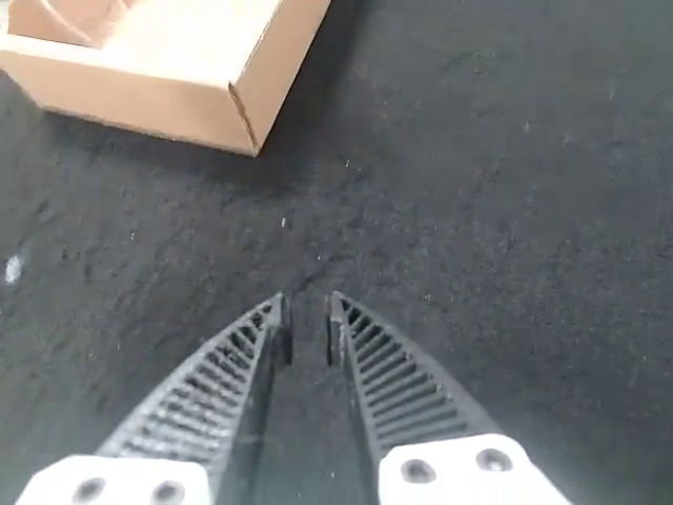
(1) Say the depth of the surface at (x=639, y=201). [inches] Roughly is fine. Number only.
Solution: 8
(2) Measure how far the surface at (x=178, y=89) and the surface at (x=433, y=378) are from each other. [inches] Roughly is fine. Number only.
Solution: 7
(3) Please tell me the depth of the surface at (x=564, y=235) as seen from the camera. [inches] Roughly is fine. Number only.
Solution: 8
